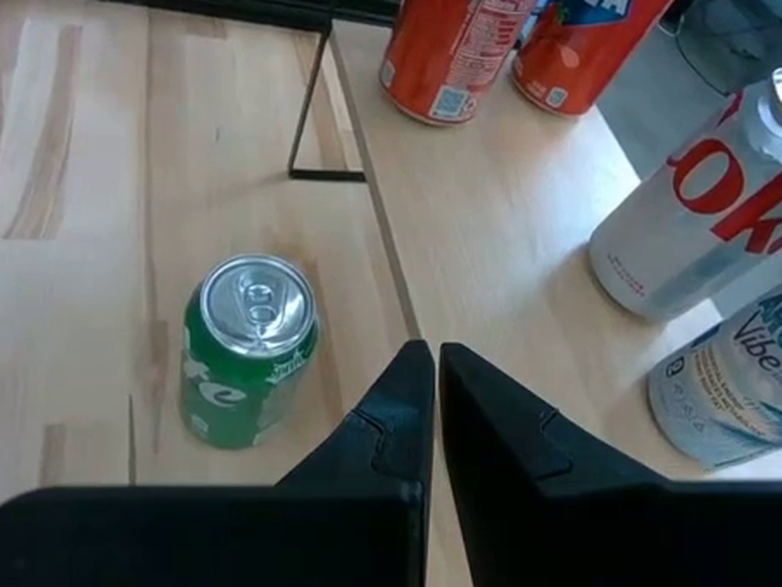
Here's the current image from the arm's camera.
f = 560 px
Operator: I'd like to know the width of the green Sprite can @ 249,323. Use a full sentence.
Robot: The green Sprite can @ 249,323 measures 58mm across.
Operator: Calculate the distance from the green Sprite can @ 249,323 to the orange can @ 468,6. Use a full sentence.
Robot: The orange can @ 468,6 lies at a distance from the green Sprite can @ 249,323 of about 183mm.
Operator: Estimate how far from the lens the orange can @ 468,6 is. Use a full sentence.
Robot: The orange can @ 468,6 sits 270mm from the camera.
